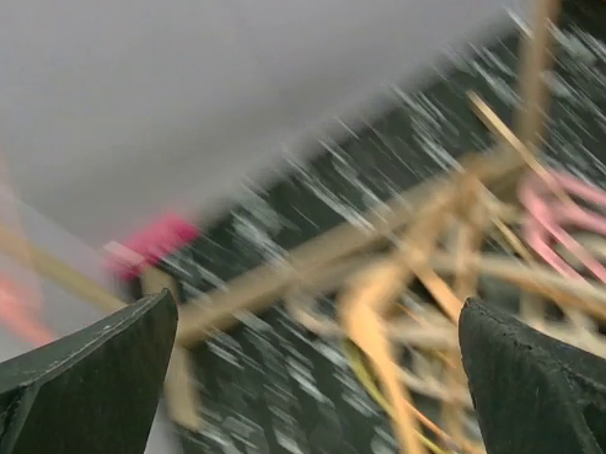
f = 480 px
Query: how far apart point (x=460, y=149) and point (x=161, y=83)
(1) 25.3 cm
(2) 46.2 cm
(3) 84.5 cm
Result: 2
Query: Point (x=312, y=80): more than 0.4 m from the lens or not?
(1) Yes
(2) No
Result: 1
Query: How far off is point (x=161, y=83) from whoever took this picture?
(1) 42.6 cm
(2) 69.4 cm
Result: 2
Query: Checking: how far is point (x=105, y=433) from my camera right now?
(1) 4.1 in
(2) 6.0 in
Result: 1
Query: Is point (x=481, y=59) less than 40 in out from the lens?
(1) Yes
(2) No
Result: 1
